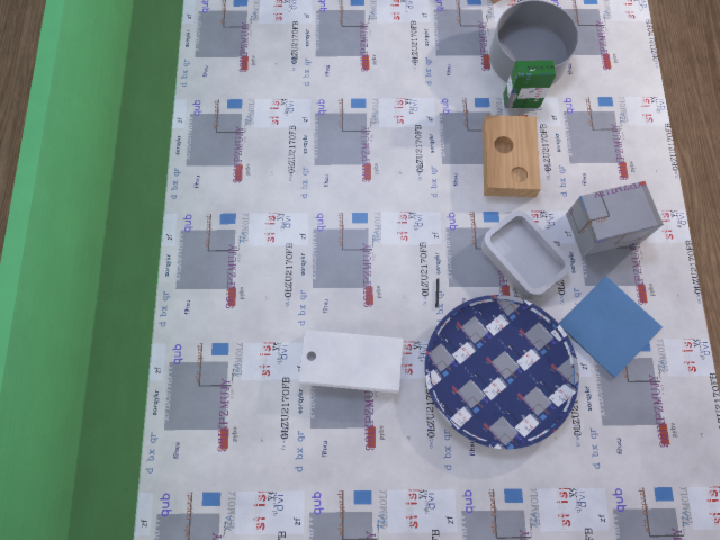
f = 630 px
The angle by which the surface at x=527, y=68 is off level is 0 degrees.
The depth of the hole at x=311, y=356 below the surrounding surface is 1 centimetre.
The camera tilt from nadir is 18 degrees.
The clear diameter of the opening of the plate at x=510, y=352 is 16 centimetres.
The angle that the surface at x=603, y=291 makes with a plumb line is 90 degrees.
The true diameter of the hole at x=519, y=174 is 2 centimetres.
